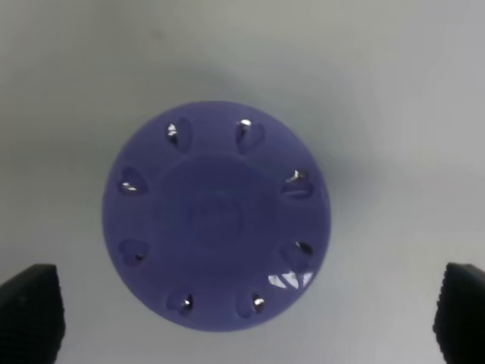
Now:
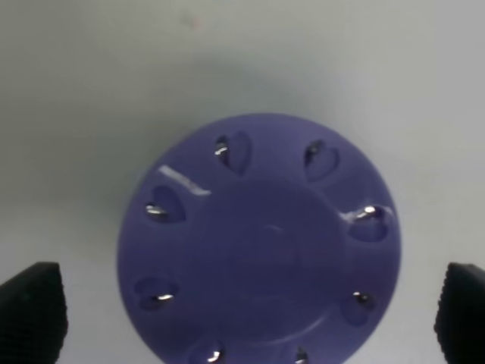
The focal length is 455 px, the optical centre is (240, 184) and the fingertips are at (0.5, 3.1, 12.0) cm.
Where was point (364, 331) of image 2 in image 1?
[307, 274]
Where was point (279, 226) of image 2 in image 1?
[220, 191]
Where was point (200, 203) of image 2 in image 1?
[158, 178]
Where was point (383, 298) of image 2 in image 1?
[318, 245]
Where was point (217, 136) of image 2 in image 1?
[164, 123]
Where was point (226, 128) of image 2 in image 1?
[171, 116]
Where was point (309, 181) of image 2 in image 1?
[242, 153]
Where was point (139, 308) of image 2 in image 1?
[123, 264]
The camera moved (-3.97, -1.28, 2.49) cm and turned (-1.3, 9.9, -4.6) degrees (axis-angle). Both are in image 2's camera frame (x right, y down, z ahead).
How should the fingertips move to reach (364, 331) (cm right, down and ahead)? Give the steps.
Same point in image 1: (307, 274)
Lens distortion: small
Without the rotation = (307, 274) rotated by (1.3, -9.9, 4.6) degrees = (221, 264)
Disparity in x = 221 - 364 = -143 px
Pixels from centre = 221 - 240 = -19 px
Depth = (focal length × move right - pixels from centre × move ahead) / disparity = (455 × (-3.97) - (-19) × 2.49) / (-143) = (-1806.35 - (-47.31)) / (-143) = -1759.04 / (-143) = 12.3 cm
Right of the camera = (x - centre x) × depth / focal length = (364 - 240) × 12.3 / 455 = 3.4 cm
Down from the camera = (y - centre y) × depth / focal length = (331 - 184) × 12.3 / 455 = 4.0 cm
From the fingertips = (right, down, depth) - fingertips = (3.4, 4.0, 12.3) - (0.5, 3.1, 12.0) = (2.9, 0.9, 0.3) cm
Between the fingers? maybe
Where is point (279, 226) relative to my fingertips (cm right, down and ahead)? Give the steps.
Same point in image 1: (220, 191)
Lens distortion: small
Without the rotation = (220, 191) rotated by (1.3, -9.9, 4.6) degrees = (140, 176)
Disparity in x = 140 - 279 = -139 px
Pixels from centre = 140 - 240 = -100 px
Depth = (focal length × move right - pixels from centre × move ahead) / disparity = (455 × (-3.97) - (-100) × 2.49) / (-139) = (-1806.35 - (-249)) / (-139) = -1557.35 / (-139) = 11.2 cm
Right of the camera = (x - centre x) × depth / focal length = (279 - 240) × 11.2 / 455 = 1.0 cm
Down from the camera = (y - centre y) × depth / focal length = (226 - 184) × 11.2 / 455 = 1.0 cm
From the fingertips = (right, down, depth) - fingertips = (1.0, 1.0, 11.2) - (0.5, 3.1, 12.0) = (0.5, -2.1, -0.8) cm
Between the fingers? no
